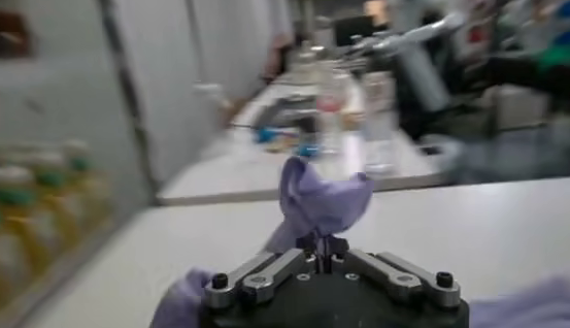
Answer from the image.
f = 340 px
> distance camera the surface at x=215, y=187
~75.5 centimetres.
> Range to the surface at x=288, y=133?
~104.4 centimetres.
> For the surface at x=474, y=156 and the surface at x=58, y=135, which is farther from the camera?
The surface at x=474, y=156.
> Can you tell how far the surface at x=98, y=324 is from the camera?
~40.6 centimetres.
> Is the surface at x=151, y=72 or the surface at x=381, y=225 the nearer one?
The surface at x=381, y=225.
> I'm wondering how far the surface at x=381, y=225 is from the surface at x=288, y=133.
~57.3 centimetres.
